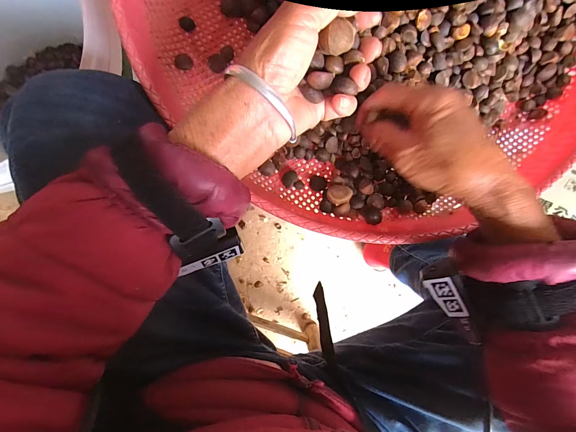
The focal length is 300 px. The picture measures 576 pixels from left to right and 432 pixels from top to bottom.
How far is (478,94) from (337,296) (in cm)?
51.5

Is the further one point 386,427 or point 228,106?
point 386,427

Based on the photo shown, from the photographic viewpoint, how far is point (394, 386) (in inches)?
13.08

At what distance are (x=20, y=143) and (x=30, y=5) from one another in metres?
0.493

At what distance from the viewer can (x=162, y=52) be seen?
28.5cm

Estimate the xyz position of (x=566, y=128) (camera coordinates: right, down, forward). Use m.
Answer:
(0.293, -0.092, 0.312)

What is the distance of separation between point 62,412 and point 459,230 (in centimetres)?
32.2

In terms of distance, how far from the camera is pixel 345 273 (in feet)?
2.305

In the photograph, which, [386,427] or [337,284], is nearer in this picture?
[386,427]

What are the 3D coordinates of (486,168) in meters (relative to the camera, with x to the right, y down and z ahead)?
(0.133, -0.032, 0.199)

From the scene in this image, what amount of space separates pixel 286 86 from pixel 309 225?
0.388 ft

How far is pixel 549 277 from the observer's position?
18.6 centimetres

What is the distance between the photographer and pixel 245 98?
189mm

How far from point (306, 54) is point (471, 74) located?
0.695ft

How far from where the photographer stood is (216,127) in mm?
190

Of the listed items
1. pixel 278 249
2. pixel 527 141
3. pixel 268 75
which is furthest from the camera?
pixel 278 249

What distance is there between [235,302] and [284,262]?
13.32 inches

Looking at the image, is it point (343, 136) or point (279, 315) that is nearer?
point (343, 136)

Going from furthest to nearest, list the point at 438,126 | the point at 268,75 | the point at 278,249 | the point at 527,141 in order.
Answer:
the point at 278,249 → the point at 527,141 → the point at 438,126 → the point at 268,75

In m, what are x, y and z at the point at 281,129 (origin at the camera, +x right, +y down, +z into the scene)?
(-0.004, -0.060, 0.207)

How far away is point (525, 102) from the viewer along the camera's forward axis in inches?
13.28

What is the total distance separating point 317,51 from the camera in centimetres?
21.7

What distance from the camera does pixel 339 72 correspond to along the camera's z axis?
0.729 feet
